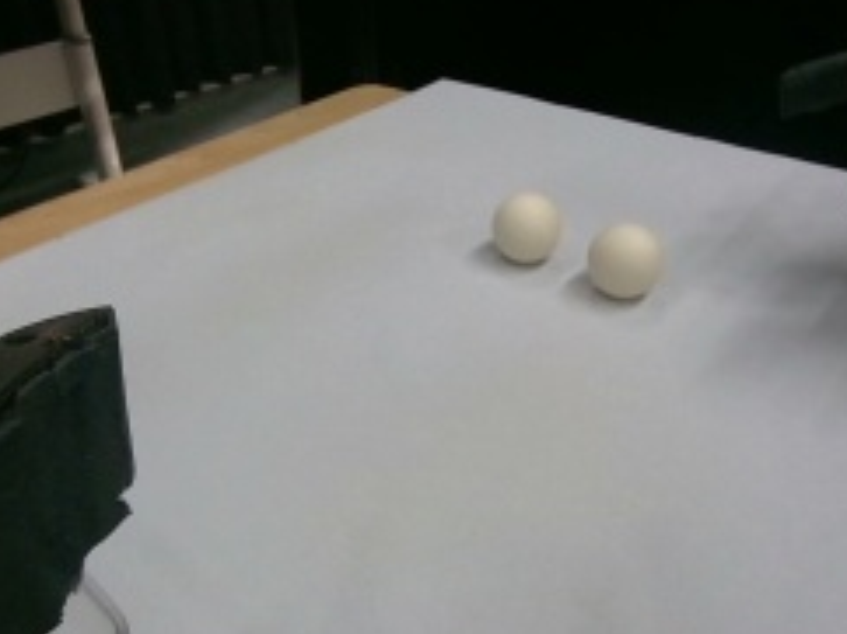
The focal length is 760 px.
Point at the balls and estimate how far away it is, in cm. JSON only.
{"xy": [526, 225], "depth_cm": 42.6}
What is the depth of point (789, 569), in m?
0.271
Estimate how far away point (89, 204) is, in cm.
51.5
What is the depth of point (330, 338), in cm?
38.6
